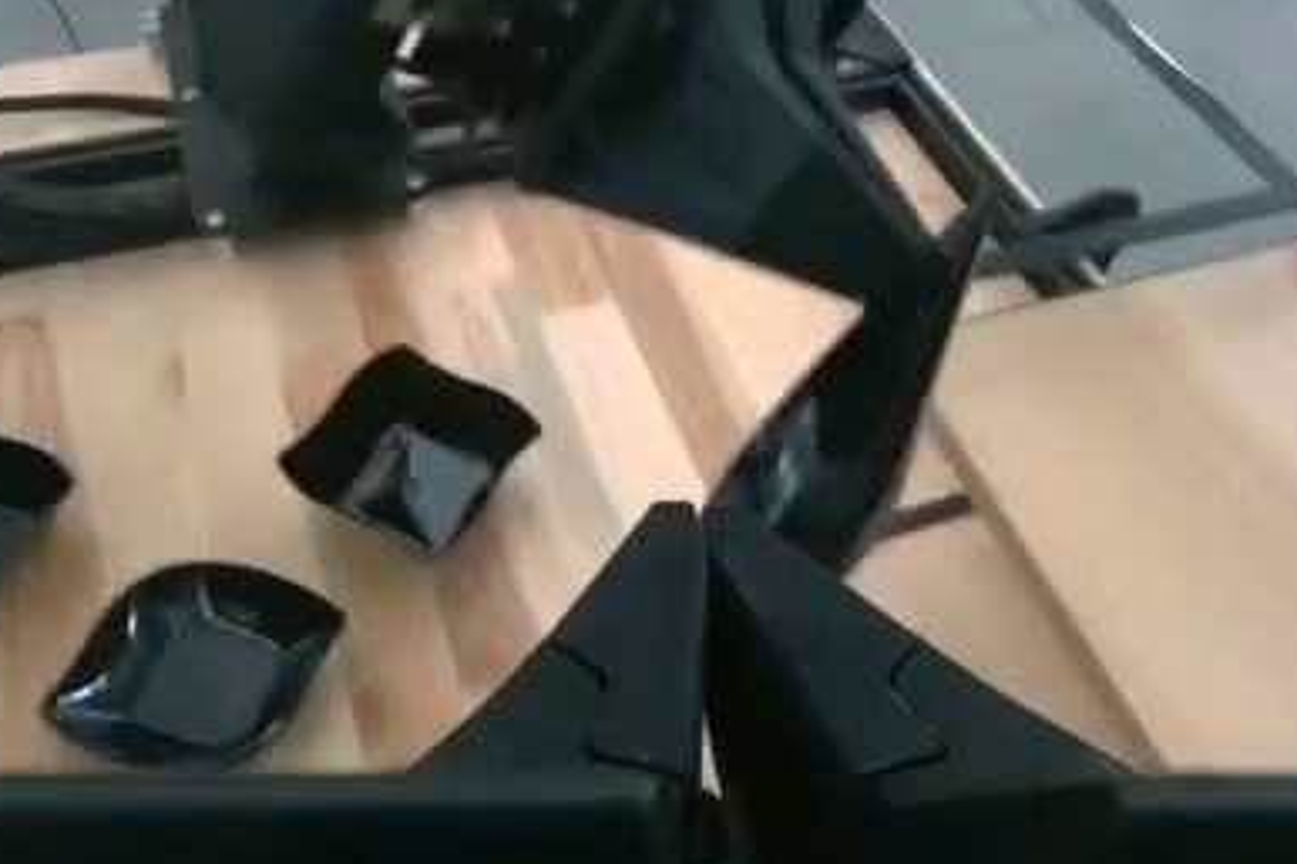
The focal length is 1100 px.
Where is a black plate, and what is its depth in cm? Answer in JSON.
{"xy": [179, 690], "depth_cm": 41.8}
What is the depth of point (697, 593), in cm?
8.4
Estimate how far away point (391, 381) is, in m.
0.505
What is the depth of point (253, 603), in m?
0.441
